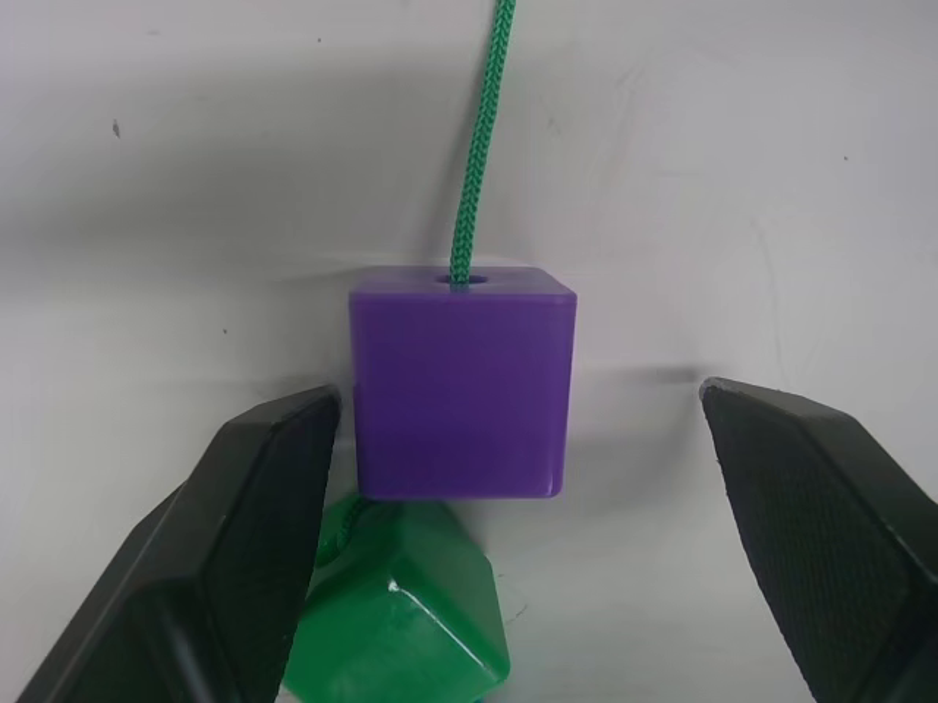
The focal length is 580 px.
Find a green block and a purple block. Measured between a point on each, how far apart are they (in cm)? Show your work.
Green block: pixel (402, 626), depth ≈ 8.5 cm
Purple block: pixel (460, 369), depth ≈ 8.0 cm
Offset in the image plane ≈ 3.9 cm
Depth offset = 8.5 - 8.0 = 0.5 cm
Straight-line distance = √(offset in the image plane² + depth offset²) = √(3.9² + 0.5²) = 3.9 cm
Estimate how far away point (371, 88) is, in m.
0.10
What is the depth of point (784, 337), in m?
0.11
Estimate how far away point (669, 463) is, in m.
0.11
